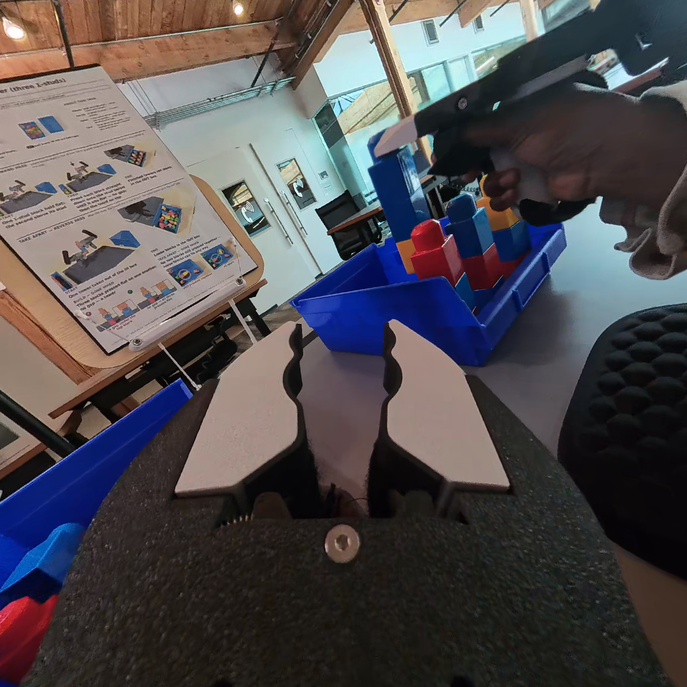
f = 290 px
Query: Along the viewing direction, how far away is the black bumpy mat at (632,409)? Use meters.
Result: 0.157
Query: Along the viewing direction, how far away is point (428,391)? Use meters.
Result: 0.087
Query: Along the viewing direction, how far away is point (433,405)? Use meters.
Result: 0.082
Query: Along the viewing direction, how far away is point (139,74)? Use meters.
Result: 3.324
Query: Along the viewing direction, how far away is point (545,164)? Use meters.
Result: 0.192
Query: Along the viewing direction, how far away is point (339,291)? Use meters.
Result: 0.491
